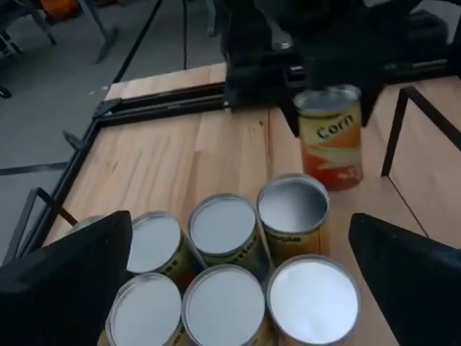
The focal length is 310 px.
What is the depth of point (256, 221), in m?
0.30
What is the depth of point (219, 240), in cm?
29.3
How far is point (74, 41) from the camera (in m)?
4.18
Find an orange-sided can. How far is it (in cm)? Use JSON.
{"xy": [329, 106], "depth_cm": 30.6}
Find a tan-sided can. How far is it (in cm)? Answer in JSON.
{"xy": [293, 196], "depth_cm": 30.2}
